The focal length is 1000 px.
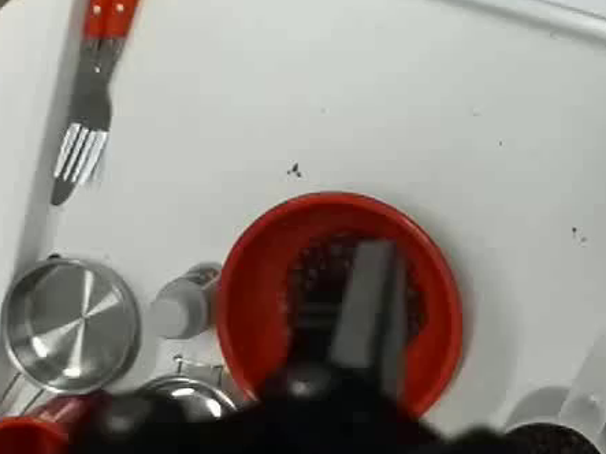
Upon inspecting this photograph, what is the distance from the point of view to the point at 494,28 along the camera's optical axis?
0.65m

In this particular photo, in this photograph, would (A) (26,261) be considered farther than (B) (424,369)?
Yes

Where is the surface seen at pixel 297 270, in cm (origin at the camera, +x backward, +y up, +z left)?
(-70.9, -2.9, 0.2)

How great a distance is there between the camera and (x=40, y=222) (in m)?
0.78

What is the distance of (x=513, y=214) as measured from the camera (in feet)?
2.17

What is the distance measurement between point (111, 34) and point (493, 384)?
1.195ft

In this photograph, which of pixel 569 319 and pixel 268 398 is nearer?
pixel 268 398

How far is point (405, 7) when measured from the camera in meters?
0.67

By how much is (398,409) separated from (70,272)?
2.269 feet

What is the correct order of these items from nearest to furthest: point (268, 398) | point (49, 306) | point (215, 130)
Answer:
point (268, 398) < point (215, 130) < point (49, 306)

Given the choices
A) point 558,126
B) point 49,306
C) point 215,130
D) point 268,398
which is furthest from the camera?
point 49,306

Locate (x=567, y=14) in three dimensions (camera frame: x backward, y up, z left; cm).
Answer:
(-61.3, 13.5, -16.6)

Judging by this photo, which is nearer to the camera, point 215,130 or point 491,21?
point 491,21

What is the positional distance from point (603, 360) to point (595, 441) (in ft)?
0.22

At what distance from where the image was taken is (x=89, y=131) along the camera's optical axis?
0.76 meters

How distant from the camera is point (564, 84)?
637mm

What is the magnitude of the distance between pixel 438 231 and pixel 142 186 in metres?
0.22

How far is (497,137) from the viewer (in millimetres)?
658

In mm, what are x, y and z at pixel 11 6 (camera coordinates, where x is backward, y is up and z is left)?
(-774, 162, 208)

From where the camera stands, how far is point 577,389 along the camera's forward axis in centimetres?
66.3

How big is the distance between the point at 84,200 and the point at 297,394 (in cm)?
67.6

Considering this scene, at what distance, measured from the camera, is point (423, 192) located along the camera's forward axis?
2.237 ft

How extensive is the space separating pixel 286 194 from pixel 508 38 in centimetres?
19.1
